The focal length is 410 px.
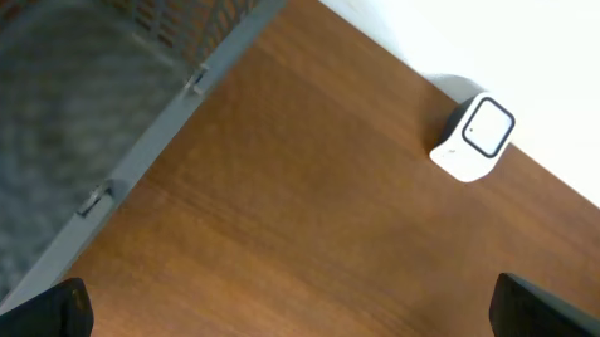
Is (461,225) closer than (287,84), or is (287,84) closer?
(287,84)

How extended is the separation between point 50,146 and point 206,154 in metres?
0.19

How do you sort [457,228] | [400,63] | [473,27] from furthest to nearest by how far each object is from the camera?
[400,63] > [457,228] > [473,27]

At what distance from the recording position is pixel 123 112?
0.51 metres

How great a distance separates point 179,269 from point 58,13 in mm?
363

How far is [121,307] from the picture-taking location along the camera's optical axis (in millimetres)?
479

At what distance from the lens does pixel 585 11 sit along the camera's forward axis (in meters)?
0.52

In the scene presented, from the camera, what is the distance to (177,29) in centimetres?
50.5

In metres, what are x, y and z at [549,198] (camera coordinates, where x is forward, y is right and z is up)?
(0.770, 0.467, -0.055)

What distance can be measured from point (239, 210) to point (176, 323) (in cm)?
15.9

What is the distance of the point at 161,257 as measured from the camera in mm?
508

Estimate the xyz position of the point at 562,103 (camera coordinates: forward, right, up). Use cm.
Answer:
(65.2, 42.2, 10.4)

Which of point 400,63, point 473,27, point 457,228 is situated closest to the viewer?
point 473,27

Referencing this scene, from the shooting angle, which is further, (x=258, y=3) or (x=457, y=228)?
(x=457, y=228)

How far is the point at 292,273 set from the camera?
562 millimetres

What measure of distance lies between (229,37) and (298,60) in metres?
0.36

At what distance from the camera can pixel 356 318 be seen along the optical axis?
0.58 m

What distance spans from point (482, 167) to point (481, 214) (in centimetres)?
9.4

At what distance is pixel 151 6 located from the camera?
1.613 ft

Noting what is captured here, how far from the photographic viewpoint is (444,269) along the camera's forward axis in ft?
2.13

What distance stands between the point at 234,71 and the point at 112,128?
0.656ft

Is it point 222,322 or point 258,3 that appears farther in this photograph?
point 222,322

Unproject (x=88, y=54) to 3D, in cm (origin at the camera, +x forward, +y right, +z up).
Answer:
(51.1, -27.0, 14.6)
